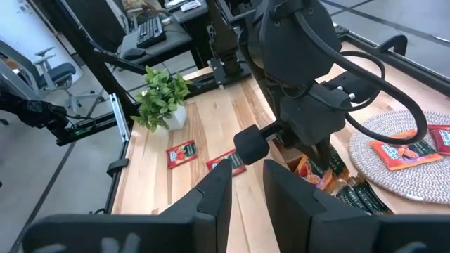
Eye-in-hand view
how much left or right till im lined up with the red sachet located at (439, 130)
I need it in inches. 13.5 inches to the right
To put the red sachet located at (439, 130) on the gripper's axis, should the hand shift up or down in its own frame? down
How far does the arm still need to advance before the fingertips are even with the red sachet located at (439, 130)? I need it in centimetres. around 25.7 centimetres
